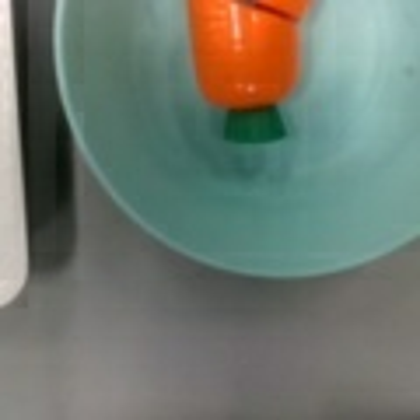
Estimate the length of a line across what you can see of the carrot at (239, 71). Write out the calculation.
Real size ≈ 3.1 cm
Opposite edges: (197, 71), (295, 71)
Size in pixels = 295 - 197 = 98 px
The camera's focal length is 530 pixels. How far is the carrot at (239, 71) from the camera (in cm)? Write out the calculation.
Distance = focal length * real size / size in pixels = 530 * 3.1 / 98 = 16.8 cm
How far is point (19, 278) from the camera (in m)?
0.18
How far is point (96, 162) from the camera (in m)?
0.16
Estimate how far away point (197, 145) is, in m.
0.20
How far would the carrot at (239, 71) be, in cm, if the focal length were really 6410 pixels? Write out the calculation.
Distance = focal length * real size / size in pixels = 6410 * 3.1 / 98 = 202.8 cm
